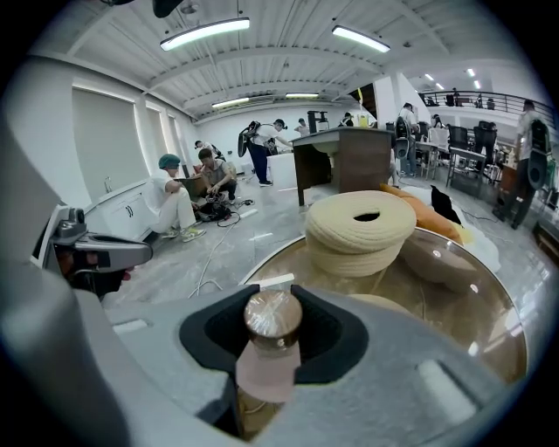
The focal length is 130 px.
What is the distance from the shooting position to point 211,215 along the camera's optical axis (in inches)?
62.63

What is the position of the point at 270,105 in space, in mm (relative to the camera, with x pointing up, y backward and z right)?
(4106, -3884, -205)

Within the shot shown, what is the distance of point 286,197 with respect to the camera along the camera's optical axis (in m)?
1.901

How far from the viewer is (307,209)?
1.442 m

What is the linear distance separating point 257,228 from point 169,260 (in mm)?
901

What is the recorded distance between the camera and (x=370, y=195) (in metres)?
0.247

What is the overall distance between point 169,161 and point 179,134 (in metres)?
3.399

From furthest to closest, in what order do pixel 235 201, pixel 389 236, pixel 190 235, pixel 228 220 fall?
pixel 235 201, pixel 228 220, pixel 190 235, pixel 389 236

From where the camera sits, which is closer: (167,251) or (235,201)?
(167,251)

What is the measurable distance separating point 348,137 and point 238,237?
3.693 feet

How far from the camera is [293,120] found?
429.7cm

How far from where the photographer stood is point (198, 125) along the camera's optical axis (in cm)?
402.4

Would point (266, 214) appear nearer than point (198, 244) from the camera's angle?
No

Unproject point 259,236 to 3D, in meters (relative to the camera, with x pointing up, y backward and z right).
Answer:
(-0.152, -1.144, -0.142)

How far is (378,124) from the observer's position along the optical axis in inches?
106.60

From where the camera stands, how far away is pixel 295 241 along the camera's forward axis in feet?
1.033

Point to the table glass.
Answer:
(454,306)

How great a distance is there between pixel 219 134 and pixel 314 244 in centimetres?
572.6
